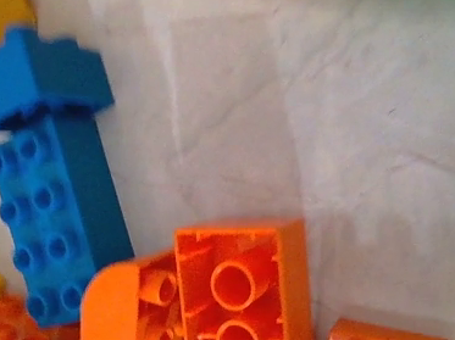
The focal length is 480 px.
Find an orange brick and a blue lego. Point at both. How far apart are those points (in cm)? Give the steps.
Orange brick: at (244, 291), depth ~ 13.0 cm
Blue lego: at (20, 81), depth ~ 13.5 cm
Difference across the image ~ 8.7 cm
Depth difference = 13.5 - 13.0 = 0.5 cm
Total distance = sqrt(difference across the image**2 + depth difference**2) = sqrt(8.7**2 + 0.5**2) = 8.7 cm
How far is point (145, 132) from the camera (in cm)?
15.8
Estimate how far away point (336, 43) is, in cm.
13.2
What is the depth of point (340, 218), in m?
0.14
